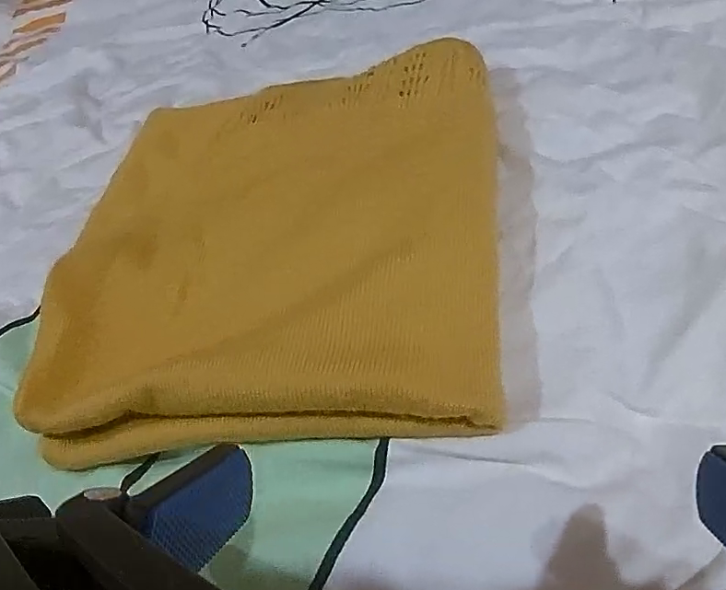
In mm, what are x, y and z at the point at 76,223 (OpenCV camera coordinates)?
(-181, -44, 403)

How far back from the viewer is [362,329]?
234mm

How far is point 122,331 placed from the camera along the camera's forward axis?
27.1cm

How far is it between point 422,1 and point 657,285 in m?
0.34

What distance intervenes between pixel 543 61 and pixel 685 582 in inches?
11.85

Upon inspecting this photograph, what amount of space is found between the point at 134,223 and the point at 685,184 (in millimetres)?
258

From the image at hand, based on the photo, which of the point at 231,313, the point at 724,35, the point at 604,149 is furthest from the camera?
the point at 724,35

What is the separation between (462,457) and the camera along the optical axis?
215 millimetres

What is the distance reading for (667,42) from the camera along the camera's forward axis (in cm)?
36.0

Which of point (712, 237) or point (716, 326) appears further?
point (712, 237)

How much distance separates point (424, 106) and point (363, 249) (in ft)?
0.30

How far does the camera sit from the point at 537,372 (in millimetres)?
226

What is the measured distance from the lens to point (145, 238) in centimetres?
31.0

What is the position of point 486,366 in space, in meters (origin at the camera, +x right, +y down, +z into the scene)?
(0.040, 0.023, 0.218)

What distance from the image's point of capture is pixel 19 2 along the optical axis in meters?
0.78

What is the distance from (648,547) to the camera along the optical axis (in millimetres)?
181

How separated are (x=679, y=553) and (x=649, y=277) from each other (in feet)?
0.35

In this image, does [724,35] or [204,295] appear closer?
[204,295]

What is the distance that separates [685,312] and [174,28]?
550mm

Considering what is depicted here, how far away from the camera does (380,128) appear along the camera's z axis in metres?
0.31

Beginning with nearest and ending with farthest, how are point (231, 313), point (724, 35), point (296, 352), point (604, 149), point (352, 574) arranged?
1. point (352, 574)
2. point (296, 352)
3. point (231, 313)
4. point (604, 149)
5. point (724, 35)

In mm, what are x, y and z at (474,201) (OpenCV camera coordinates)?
(42, -36, 262)

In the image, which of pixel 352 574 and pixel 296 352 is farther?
pixel 296 352
